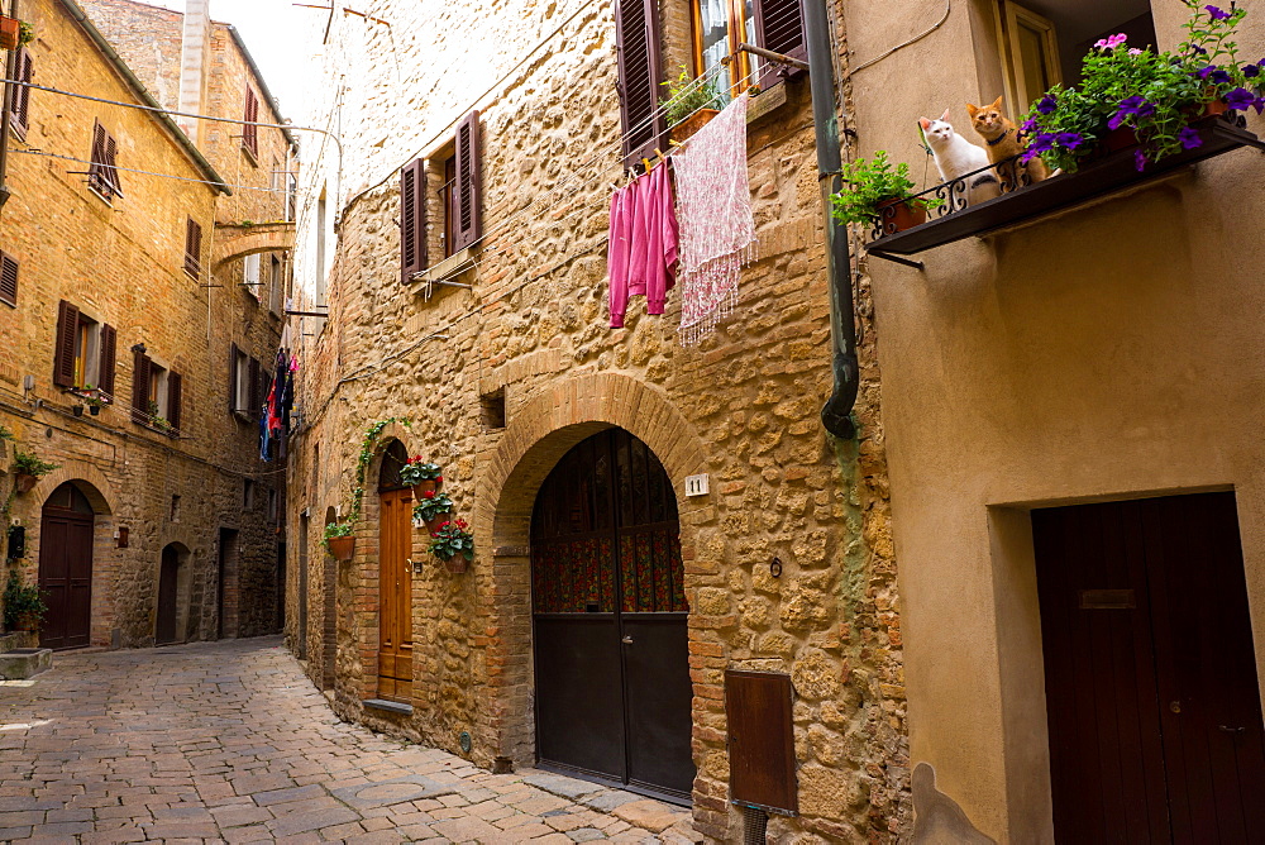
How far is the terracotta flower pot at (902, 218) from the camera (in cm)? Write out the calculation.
Opposite edges: (880, 219), (926, 211)
Physical size: about 19.7 cm
Size in the image = sqrt((926 - 880)^2 + (219 - 211)^2) = 47 px
Focal length: about 900 px
Depth = focal length * physical size / size in the image = 900 * 19.7 / 47 = 377.2 cm
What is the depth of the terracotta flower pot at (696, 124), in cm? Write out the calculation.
Opposite edges: (670, 140), (712, 108)
Physical size: about 29.5 cm
Size in the image = sqrt((712 - 670)^2 + (140 - 108)^2) = 53 px
Depth = focal length * physical size / size in the image = 900 * 29.5 / 53 = 500.9 cm
